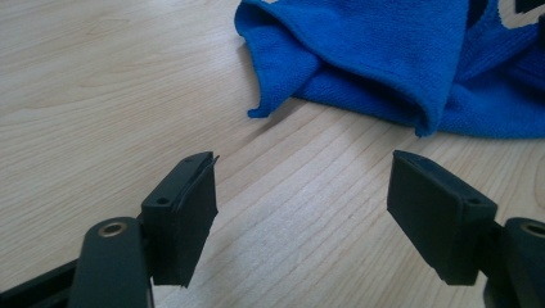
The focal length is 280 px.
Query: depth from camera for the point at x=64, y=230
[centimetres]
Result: Depth: 12.6 centimetres.
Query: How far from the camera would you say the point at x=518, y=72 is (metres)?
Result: Its depth is about 0.172 metres.
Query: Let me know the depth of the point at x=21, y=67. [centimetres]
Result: Close to 18.1 centimetres.
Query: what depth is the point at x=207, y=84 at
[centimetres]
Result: Estimated at 18.2 centimetres.
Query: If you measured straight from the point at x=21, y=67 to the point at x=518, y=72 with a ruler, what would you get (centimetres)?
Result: 31.8 centimetres or so.
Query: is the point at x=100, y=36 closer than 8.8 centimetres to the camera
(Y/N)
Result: N
